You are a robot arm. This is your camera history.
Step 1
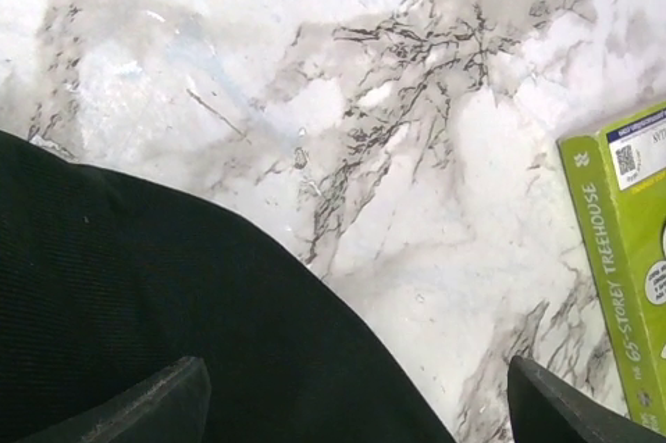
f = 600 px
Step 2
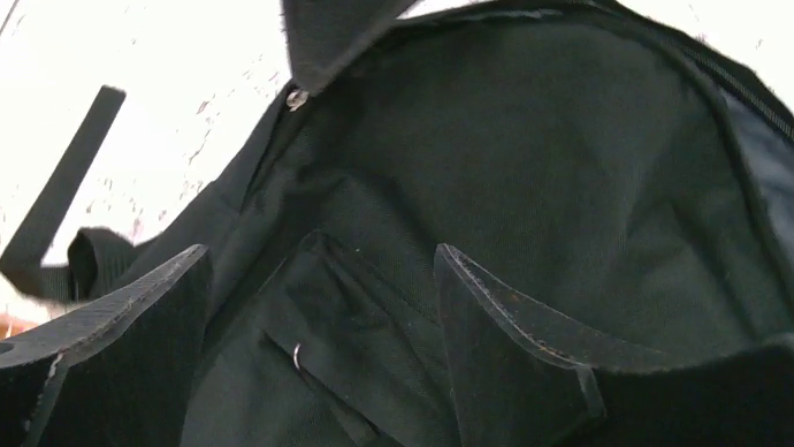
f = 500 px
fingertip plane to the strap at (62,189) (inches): 7
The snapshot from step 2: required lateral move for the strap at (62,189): left
